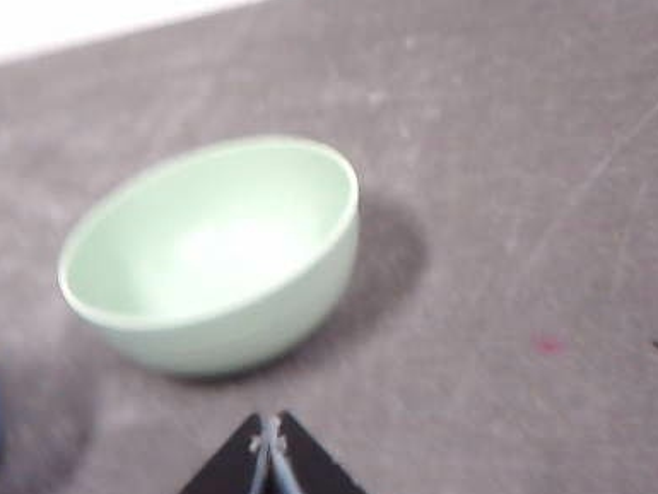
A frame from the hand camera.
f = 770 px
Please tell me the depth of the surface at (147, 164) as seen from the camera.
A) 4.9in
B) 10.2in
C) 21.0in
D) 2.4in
C)

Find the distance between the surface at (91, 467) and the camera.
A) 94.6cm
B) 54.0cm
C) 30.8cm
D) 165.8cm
C)

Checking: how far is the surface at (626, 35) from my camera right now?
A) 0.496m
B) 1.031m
A)

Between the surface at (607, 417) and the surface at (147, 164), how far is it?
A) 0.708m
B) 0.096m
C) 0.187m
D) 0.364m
D)

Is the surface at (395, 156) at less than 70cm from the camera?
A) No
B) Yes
B)

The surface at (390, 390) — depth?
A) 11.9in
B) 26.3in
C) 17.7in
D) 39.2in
A)

